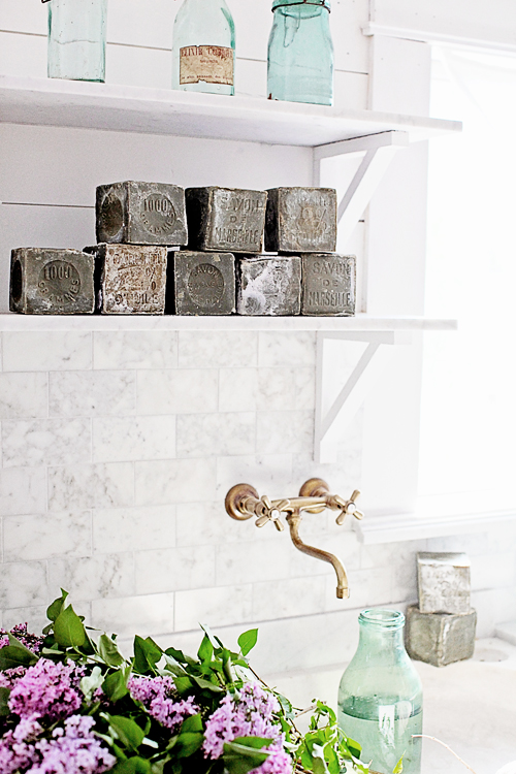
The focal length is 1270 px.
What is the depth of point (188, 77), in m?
1.92
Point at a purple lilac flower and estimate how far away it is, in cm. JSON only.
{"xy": [46, 690], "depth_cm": 159.4}
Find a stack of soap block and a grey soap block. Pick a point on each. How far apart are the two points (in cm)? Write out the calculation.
Stack of soap block: at (196, 255), depth ≈ 193.9 cm
Grey soap block: at (141, 214), depth ≈ 189.2 cm
Gap in the image plane ≈ 9.7 cm
Depth gap = 193.9 − 189.2 = 4.7 cm
Total distance = √(gap in the image plane² + depth gap²) = √(9.7² + 4.7²) = 10.8 cm
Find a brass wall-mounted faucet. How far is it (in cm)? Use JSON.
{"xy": [292, 512], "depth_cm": 227.1}
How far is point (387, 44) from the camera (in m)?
2.35
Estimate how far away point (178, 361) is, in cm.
228.1
